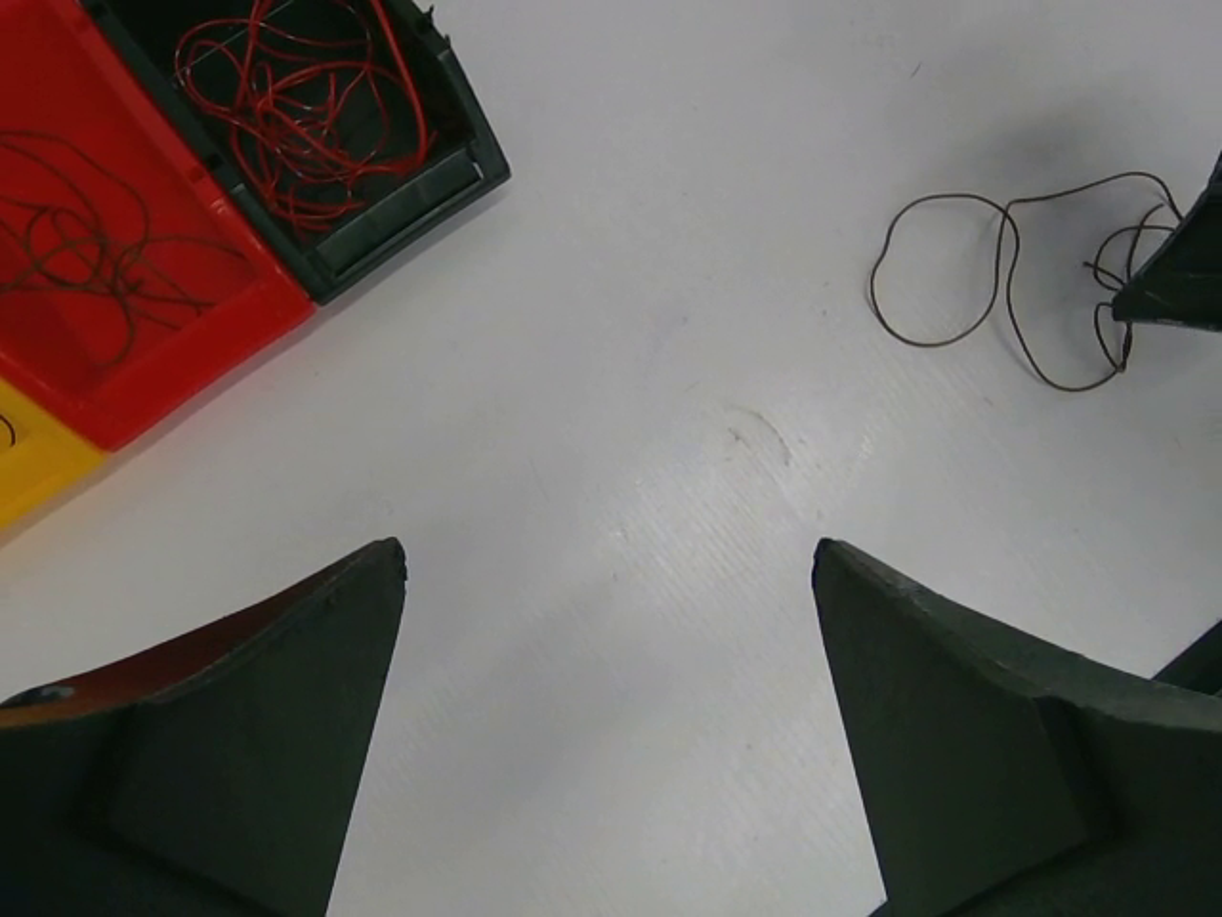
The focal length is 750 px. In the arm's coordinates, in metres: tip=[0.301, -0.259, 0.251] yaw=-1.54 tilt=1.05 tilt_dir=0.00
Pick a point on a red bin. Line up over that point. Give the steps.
Red bin: at (182, 344)
Where the gripper would land: (590, 578)
Offset right in the picture ≈ -0.191 m
Offset up in the picture ≈ 0.106 m
Picture right, in the arm's axes = (cos(yaw), sin(yaw)) = (cos(-1.54), sin(-1.54)) = (0.031, -1.000)
Picture up, in the arm's axes = (-sin(yaw), cos(yaw)) = (1.000, 0.031)
Move = offset right × picture right + offset up × picture up = -0.191 × (0.031, -1.000) + 0.106 × (1.000, 0.031) = (0.100, 0.194) m
Target = tip + move = (0.301, -0.259) + (0.100, 0.194) = (0.401, -0.065) m
Length of the move = √(0.100² + 0.194²) = 0.218 m
Already lined up (within 0.02 m)? 0.218 ≥ 0.02, so no
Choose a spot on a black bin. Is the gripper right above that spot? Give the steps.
Black bin: at (411, 201)
Where the gripper would land: (590, 578)
Offset right in the picture ≈ -0.089 m
Offset up in the picture ≈ 0.182 m
Picture right, in the arm's axes = (cos(yaw), sin(yaw)) = (cos(-1.54), sin(-1.54)) = (0.031, -1.000)
Picture up, in the arm's axes = (-sin(yaw), cos(yaw)) = (1.000, 0.031)
Move = offset right × picture right + offset up × picture up = -0.089 × (0.031, -1.000) + 0.182 × (1.000, 0.031) = (0.179, 0.095) m
Target = tip + move = (0.301, -0.259) + (0.179, 0.095) = (0.480, -0.164) m
Length of the move = √(0.179² + 0.095²) = 0.203 m
Lined up (within 0.02 m)? 0.203 ≥ 0.02, so no
